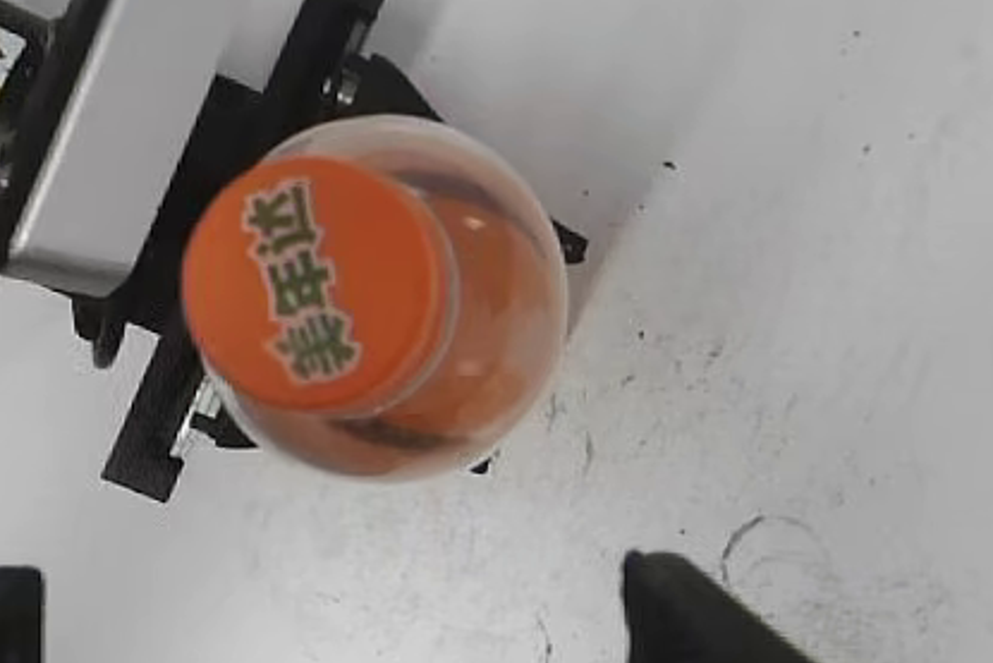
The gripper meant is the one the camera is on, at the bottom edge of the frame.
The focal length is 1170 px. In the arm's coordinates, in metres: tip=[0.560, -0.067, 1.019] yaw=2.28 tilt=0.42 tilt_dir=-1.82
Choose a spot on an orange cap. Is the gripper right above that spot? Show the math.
Orange cap: pixel (317, 290)
Spot straight below the gripper: (519, 418)
Offset right in the image: about -0.006 m
Offset up in the image: about 0.038 m
Image right, in the arm's axes = (cos(yaw), sin(yaw)) = (cos(2.28), sin(2.28)) = (-0.651, 0.759)
Image up, in the arm's axes = (-sin(yaw), cos(yaw)) = (-0.759, -0.651)
Move = offset right * image right + offset up * image up = -0.006 * (-0.651, 0.759) + 0.038 * (-0.759, -0.651) = (-0.025, -0.029) m
New position = tip + move = (0.560, -0.067) + (-0.025, -0.029) = (0.535, -0.096) m
Distance to move = sqrt((-0.025)^2 + (-0.029)^2) = 0.038 m
Lined up (within 0.02 m)? 0.038 >= 0.02, so no
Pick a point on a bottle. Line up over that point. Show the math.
Bottle: pixel (374, 286)
Spot straight below the gripper: (519, 418)
Offset right in the image: about 0.001 m
Offset up in the image: about 0.038 m
Image right, in the arm's axes = (cos(yaw), sin(yaw)) = (cos(2.28), sin(2.28)) = (-0.651, 0.759)
Image up, in the arm's axes = (-sin(yaw), cos(yaw)) = (-0.759, -0.651)
Move = offset right * image right + offset up * image up = 0.001 * (-0.651, 0.759) + 0.038 * (-0.759, -0.651) = (-0.029, -0.024) m
New position = tip + move = (0.560, -0.067) + (-0.029, -0.024) = (0.531, -0.091) m
Distance to move = sqrt((-0.029)^2 + (-0.024)^2) = 0.038 m
Already lined up (within 0.02 m)? 0.038 >= 0.02, so no
